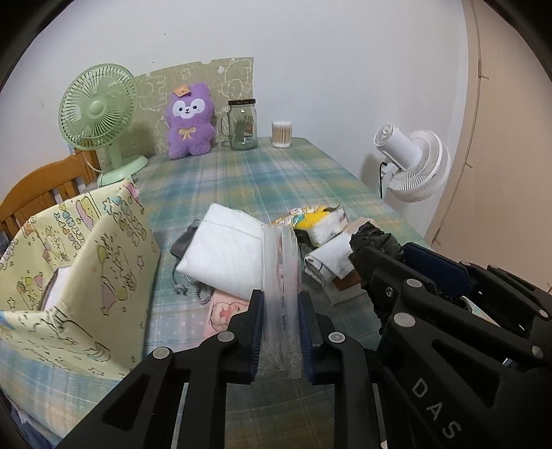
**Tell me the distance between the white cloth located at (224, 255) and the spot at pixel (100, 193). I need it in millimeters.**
The distance is about 149 mm.

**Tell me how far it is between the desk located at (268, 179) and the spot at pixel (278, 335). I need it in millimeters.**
Somewhere around 309 mm.

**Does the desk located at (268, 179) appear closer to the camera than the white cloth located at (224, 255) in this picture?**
No.

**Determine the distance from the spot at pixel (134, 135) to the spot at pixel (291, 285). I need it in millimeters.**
698 mm

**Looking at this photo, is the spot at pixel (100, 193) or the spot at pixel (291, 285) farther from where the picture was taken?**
The spot at pixel (100, 193) is further away.

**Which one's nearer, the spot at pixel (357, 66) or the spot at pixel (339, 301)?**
It's the spot at pixel (339, 301).

